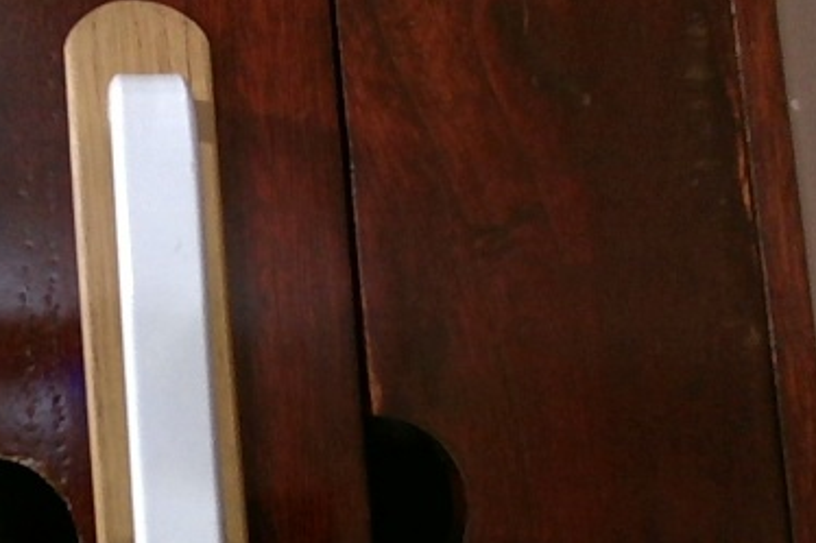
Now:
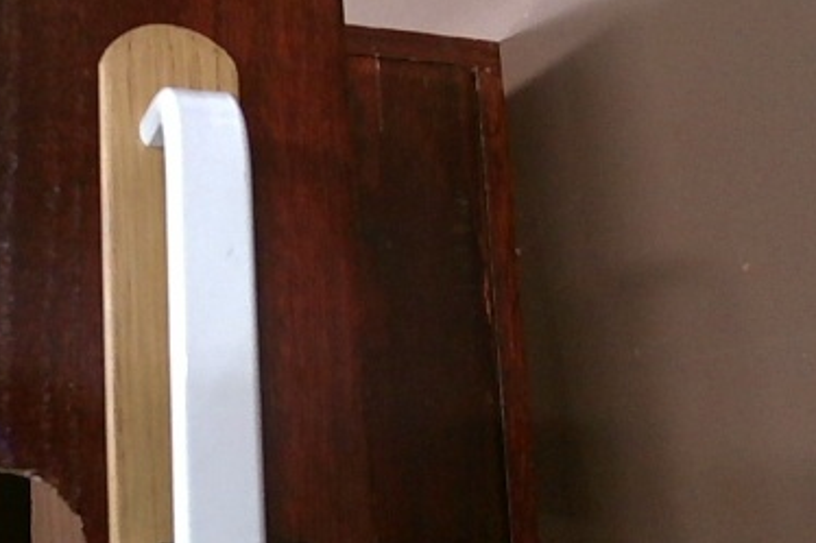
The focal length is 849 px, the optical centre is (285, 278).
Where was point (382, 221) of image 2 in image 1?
[574, 64]
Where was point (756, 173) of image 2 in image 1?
out of view
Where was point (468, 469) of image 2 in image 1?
[723, 449]
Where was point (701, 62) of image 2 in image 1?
out of view
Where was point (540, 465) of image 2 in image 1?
out of view
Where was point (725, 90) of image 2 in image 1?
out of view
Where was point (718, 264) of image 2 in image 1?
out of view
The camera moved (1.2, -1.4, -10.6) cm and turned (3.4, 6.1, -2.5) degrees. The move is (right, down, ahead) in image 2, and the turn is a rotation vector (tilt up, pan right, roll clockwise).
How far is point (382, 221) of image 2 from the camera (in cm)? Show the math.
Same point in image 1: (574, 64)
Lens distortion: small
With the camera's turn undone = (574, 64) rotated by (-3.4, -6.1, 2.5) degrees = (481, 133)
Parallax in x = 481 − 382 = 99 px
Pixels from centre = 481 − 285 = 196 px
Depth = (focal length × move right − pixels from centre × move ahead) / parallax = (849 × 1.2 − 196 × (-10.6)) / 99 = (1018.8 − (-2077.6)) / 99 = 3096.4 / 99 = 31.3 cm
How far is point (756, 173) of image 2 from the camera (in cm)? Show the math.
Same point in image 1: out of view, so can't triangulate
Depth ≈ 21.7 cm
